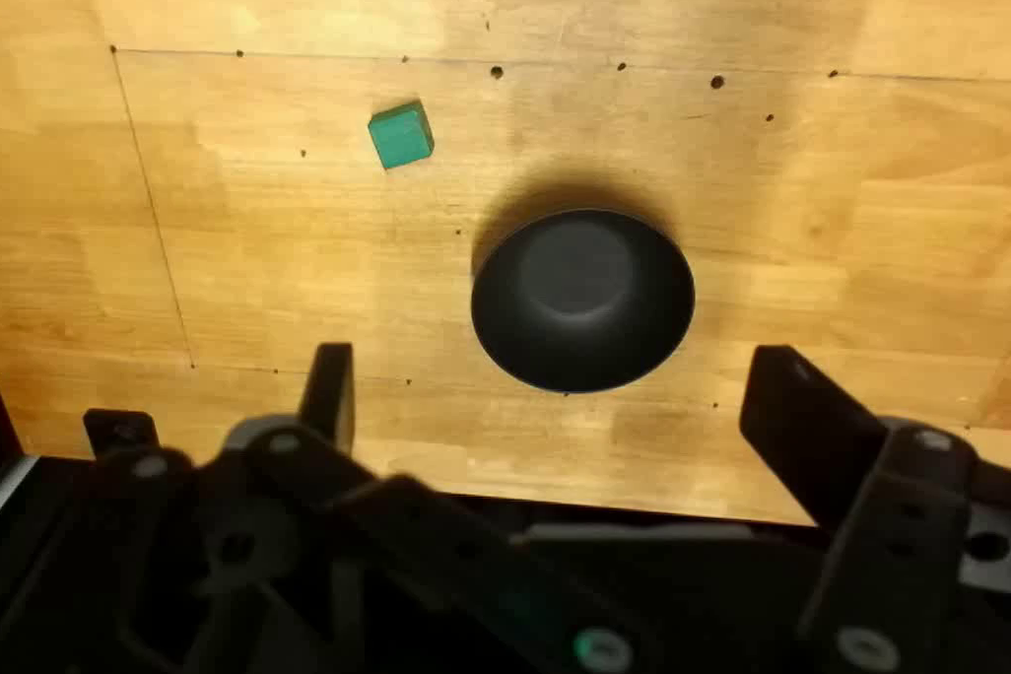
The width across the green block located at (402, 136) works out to 3.7 centimeters.
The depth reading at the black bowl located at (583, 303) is 51.8 centimeters.
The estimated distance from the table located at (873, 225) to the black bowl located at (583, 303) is 18.9 centimeters.
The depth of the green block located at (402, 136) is 44.8 centimeters.
